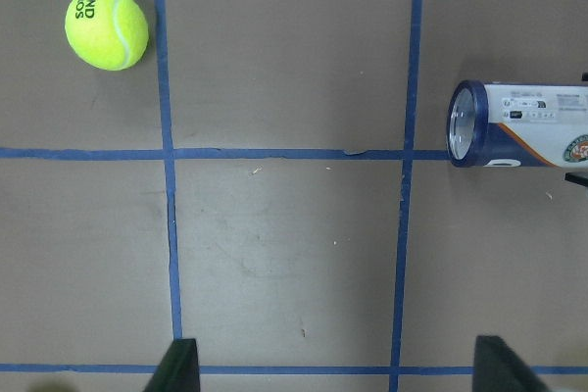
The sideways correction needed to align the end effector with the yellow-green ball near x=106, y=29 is 18 cm left.
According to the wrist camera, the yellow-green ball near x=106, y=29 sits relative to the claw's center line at 16 cm up.
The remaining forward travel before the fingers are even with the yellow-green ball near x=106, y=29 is 25 cm.
